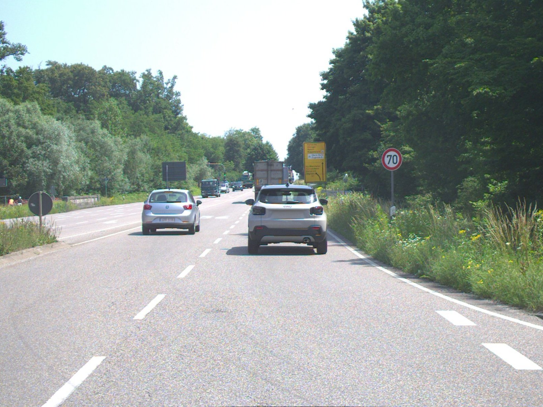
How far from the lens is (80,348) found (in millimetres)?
11009

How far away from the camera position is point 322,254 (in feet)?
87.2

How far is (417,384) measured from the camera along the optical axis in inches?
365

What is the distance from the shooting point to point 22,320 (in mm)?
13271

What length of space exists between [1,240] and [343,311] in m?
9.80

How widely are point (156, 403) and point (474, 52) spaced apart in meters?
26.0

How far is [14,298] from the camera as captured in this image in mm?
15799

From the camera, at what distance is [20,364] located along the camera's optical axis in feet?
33.1

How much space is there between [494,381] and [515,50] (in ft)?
72.2

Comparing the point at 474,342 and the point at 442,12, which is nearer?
the point at 474,342

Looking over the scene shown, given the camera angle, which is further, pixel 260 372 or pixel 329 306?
pixel 329 306

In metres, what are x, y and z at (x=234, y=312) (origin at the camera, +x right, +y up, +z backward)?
(-0.45, -1.33, -14.25)

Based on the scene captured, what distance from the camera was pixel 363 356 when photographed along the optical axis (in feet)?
34.8

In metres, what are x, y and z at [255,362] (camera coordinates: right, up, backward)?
(-0.14, -1.39, -10.25)

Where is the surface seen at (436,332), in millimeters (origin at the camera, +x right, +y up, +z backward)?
(1767, -1373, -12408)

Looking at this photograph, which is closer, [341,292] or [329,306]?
[329,306]

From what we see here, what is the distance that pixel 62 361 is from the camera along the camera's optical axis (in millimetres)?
10256

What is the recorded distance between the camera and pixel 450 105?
116 feet

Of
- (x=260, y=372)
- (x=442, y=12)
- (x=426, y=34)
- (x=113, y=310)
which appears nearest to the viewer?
(x=260, y=372)

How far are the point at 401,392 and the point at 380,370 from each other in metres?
1.04

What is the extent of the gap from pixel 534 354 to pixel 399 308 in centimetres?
410

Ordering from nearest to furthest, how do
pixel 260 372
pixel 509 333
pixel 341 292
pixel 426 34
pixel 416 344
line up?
1. pixel 260 372
2. pixel 416 344
3. pixel 509 333
4. pixel 341 292
5. pixel 426 34

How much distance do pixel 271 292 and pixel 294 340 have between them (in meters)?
5.28
